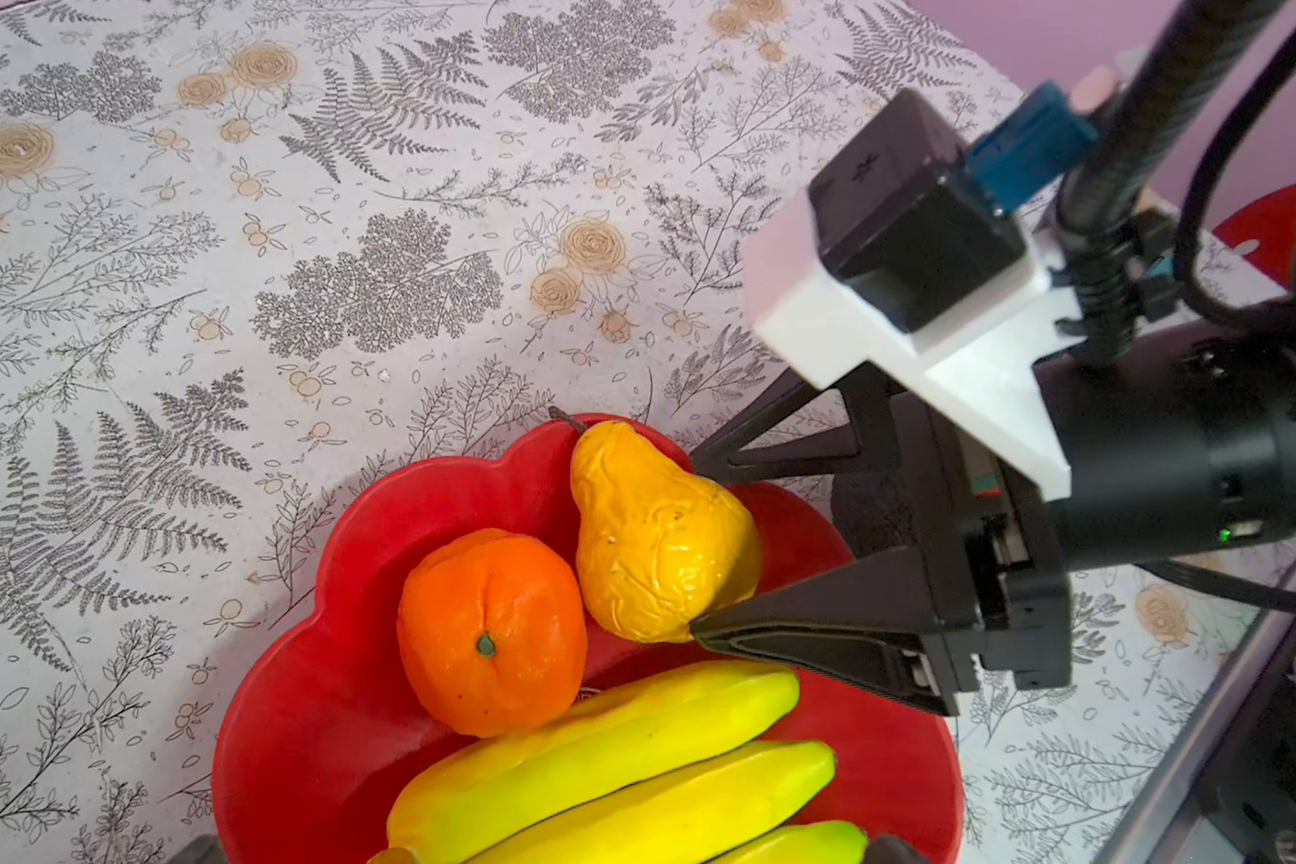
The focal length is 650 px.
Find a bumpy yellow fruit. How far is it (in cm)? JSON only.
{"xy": [665, 559], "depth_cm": 22.3}
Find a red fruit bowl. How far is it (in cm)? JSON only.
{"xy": [331, 736], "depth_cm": 23.3}
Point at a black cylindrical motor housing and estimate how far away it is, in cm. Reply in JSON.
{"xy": [1225, 439], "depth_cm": 15.1}
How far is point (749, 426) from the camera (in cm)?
23.4
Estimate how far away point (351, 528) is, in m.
0.244
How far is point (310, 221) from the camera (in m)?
0.362
